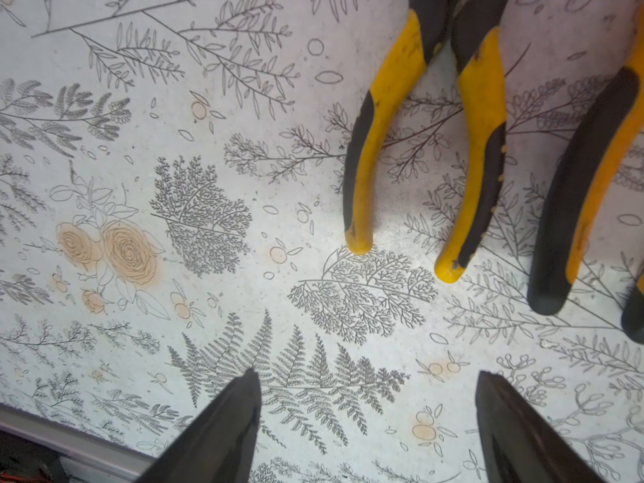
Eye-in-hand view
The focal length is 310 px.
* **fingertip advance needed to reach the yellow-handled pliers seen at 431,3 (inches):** 2.1
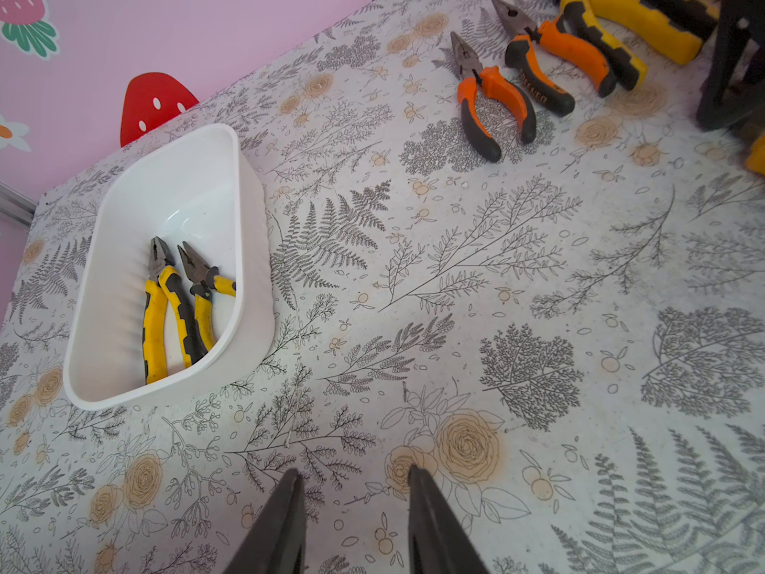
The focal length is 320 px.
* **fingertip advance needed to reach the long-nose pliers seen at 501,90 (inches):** 10.3
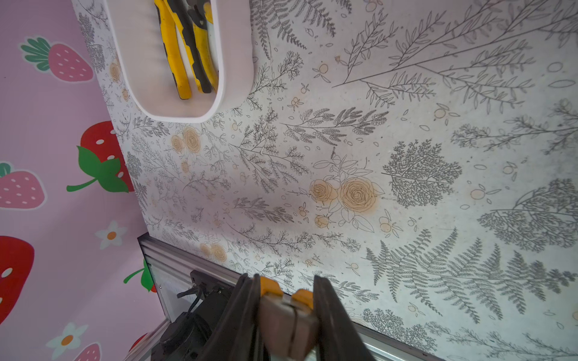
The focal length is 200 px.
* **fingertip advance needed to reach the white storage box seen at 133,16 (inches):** 9.3
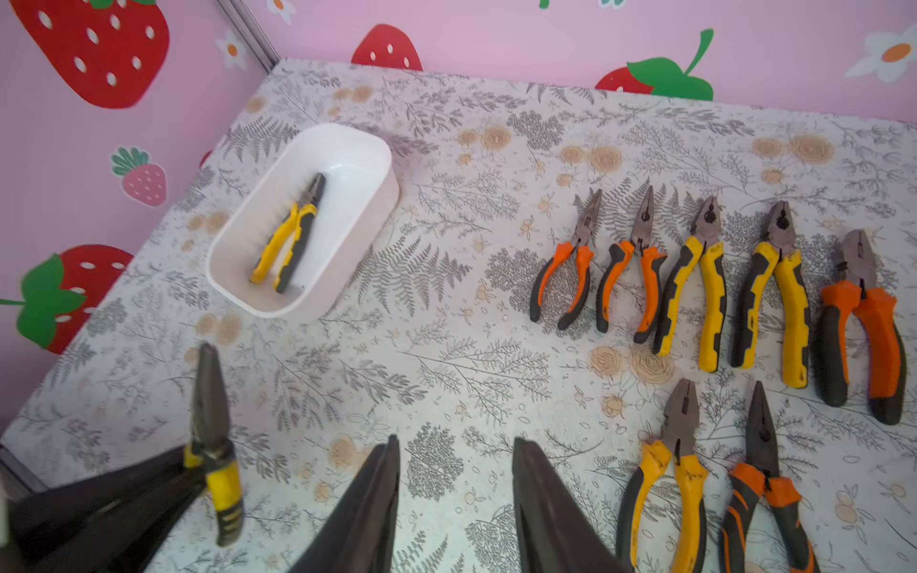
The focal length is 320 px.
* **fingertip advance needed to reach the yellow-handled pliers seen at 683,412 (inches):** 5.5
